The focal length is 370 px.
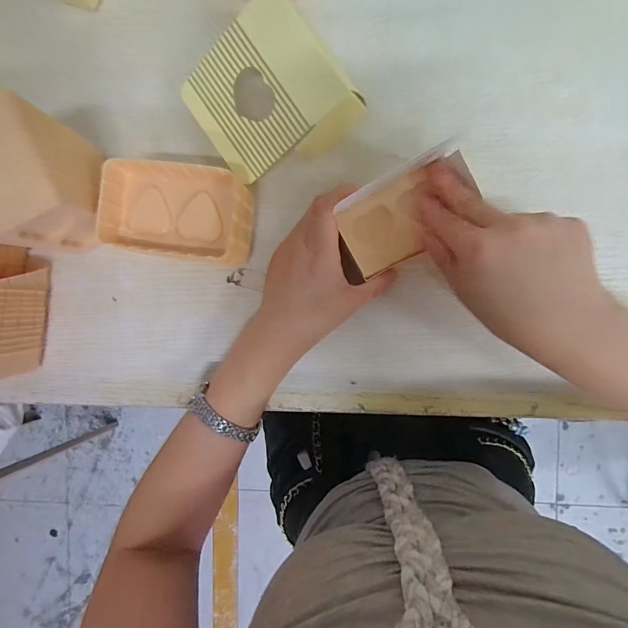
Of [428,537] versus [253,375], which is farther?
[253,375]

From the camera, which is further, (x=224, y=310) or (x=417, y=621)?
(x=224, y=310)

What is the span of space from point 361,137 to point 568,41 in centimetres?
18.8

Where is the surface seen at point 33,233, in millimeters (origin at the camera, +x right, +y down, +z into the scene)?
(-205, -59, 265)

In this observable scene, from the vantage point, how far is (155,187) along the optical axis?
0.277 m

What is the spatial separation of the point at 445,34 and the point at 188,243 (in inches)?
11.02

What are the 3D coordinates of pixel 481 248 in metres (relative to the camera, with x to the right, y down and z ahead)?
(0.100, -0.039, 0.223)

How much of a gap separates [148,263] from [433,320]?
0.851ft

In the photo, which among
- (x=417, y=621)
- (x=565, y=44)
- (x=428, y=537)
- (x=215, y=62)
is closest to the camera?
(x=417, y=621)

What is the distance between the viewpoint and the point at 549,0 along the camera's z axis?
30.6cm

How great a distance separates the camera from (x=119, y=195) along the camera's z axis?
0.277 metres

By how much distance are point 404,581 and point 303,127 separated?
0.298m

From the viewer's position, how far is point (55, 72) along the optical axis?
12.90 inches

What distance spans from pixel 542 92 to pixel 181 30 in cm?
31.8

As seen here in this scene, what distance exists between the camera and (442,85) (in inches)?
12.51

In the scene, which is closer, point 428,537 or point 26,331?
point 428,537

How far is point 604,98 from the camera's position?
0.309 metres

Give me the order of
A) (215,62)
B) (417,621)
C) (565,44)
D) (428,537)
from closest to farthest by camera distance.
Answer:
1. (417,621)
2. (428,537)
3. (215,62)
4. (565,44)

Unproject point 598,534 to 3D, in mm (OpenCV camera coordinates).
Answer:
(773, 601, 1014)

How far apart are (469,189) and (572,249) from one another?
78mm

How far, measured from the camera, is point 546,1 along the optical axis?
30.7cm

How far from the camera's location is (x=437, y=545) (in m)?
0.222

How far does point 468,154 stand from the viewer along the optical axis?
318mm
